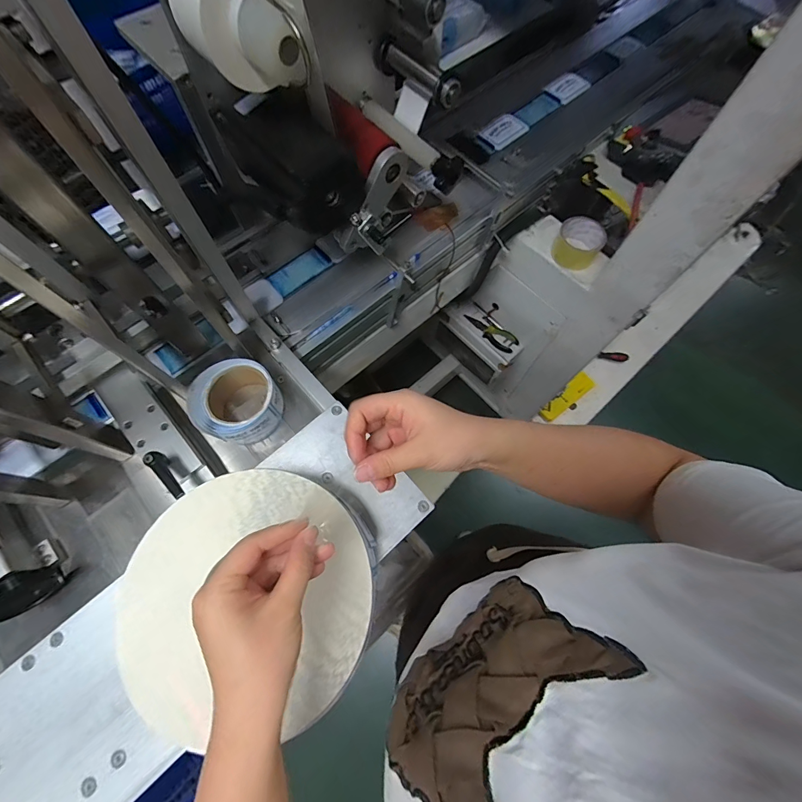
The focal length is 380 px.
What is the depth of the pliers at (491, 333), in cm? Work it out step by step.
Opposite edges: (464, 316), (518, 345)
True size parallel to the image plane: about 16.3 cm
Apparent size = sqrt((518 - 464)^2 + (345 - 316)^2) = 61 px
Depth = focal length * true size / apparent size = 380 * 16.3 / 61 = 101.5 cm
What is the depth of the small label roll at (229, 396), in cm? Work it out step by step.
Opposite edges: (186, 401), (283, 401)
True size parallel to the image plane: about 12.9 cm
Apparent size = 283 - 186 = 97 px
Depth = focal length * true size / apparent size = 380 * 12.9 / 97 = 50.5 cm
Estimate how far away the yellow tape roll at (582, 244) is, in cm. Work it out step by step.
Opposite edges: (590, 218), (567, 269)
True size parallel to the image plane: about 10.9 cm
Apparent size = sqrt((590 - 567)^2 + (269 - 218)^2) = 56 px
Depth = focal length * true size / apparent size = 380 * 10.9 / 56 = 74.0 cm
